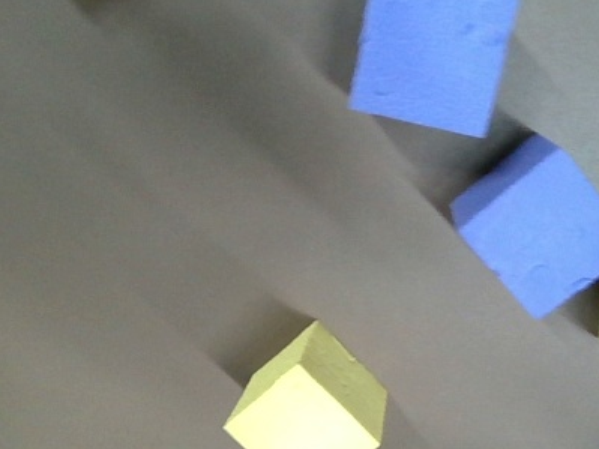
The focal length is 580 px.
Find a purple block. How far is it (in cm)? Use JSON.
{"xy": [533, 219], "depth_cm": 26.3}
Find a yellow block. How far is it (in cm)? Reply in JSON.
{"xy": [310, 412], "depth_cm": 30.4}
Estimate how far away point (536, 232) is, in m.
0.265
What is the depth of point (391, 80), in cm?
24.9
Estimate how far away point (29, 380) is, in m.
0.390
